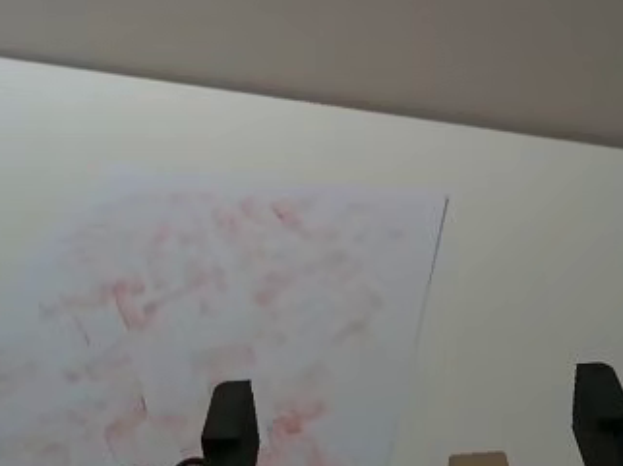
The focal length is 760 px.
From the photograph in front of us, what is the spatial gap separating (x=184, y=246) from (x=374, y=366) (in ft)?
0.439

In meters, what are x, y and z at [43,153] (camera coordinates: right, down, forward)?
(-0.169, -0.051, 0.504)

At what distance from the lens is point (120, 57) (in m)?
0.605

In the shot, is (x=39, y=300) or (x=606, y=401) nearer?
(x=606, y=401)

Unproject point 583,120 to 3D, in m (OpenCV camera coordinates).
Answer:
(0.175, -0.072, 0.473)

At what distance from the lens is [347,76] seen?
530 mm

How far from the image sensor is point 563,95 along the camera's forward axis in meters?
0.469

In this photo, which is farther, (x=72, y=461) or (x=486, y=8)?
(x=486, y=8)

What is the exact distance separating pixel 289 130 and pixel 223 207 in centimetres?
9.7

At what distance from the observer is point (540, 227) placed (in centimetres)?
40.0

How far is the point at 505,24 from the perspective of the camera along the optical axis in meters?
0.460

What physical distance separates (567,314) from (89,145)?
0.324m

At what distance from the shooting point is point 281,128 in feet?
1.687

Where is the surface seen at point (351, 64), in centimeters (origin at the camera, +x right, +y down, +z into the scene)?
(2.8, -11.7, 52.3)

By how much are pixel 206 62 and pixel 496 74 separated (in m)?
0.219

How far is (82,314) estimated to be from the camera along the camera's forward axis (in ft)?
1.207

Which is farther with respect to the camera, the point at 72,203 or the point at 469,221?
the point at 72,203

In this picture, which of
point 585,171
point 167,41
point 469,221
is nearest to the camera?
point 469,221

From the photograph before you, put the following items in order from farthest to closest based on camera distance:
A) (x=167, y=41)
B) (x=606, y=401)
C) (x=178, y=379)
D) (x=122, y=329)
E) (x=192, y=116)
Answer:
(x=167, y=41)
(x=192, y=116)
(x=122, y=329)
(x=178, y=379)
(x=606, y=401)

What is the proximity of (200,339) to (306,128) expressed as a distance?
20.7 cm

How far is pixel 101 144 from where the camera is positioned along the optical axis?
510 millimetres

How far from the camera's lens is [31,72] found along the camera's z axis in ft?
2.048

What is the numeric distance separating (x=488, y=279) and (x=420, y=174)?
10.6 cm
